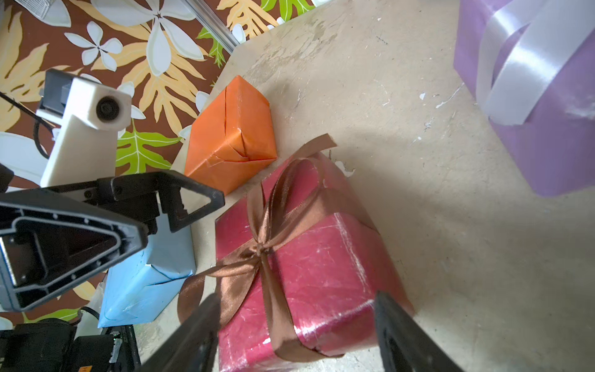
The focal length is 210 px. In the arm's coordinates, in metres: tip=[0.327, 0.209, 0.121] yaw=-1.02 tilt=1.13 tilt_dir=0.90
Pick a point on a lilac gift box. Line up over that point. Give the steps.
Lilac gift box: pixel (536, 149)
Spot straight below the gripper: (331, 308)
Offset right in the image ≈ 0.119 m
Offset up in the image ≈ 0.071 m
Image right, in the arm's axes = (cos(yaw), sin(yaw)) = (cos(-1.02), sin(-1.02)) = (0.523, -0.852)
Image up, in the arm's axes = (-sin(yaw), cos(yaw)) = (0.852, 0.523)
Move = offset right · image right + offset up · image up = 0.119 · (0.523, -0.852) + 0.071 · (0.852, 0.523) = (0.123, -0.064) m
Goal = tip + move = (0.327, 0.209) + (0.123, -0.064) = (0.450, 0.145) m
Length of the move = √(0.123² + (-0.064)²) = 0.139 m
Already lined up (within 0.02 m)? 0.139 ≥ 0.02, so no
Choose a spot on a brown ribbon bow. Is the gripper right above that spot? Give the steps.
Brown ribbon bow: pixel (275, 226)
Spot straight below the gripper: (331, 308)
Offset right in the image ≈ -0.041 m
Offset up in the image ≈ 0.053 m
Image right, in the arm's axes = (cos(yaw), sin(yaw)) = (cos(-1.02), sin(-1.02)) = (0.523, -0.852)
Image up, in the arm's axes = (-sin(yaw), cos(yaw)) = (0.852, 0.523)
Move = offset right · image right + offset up · image up = -0.041 · (0.523, -0.852) + 0.053 · (0.852, 0.523) = (0.024, 0.063) m
Goal = tip + move = (0.327, 0.209) + (0.024, 0.063) = (0.351, 0.272) m
Length of the move = √(0.024² + 0.063²) = 0.067 m
Lined up (within 0.02 m)? 0.067 ≥ 0.02, so no
